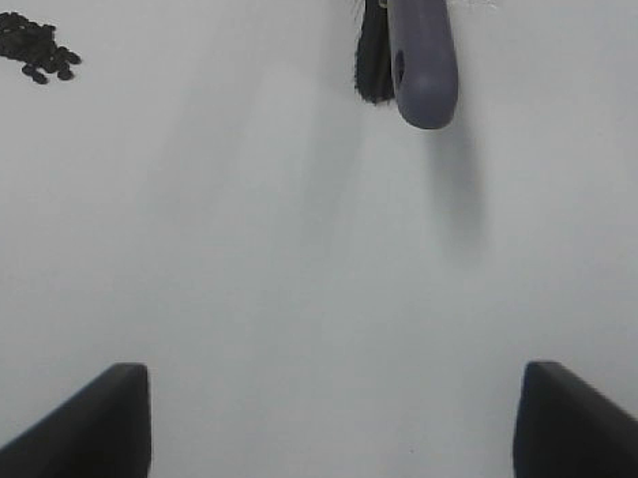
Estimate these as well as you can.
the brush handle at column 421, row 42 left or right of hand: right
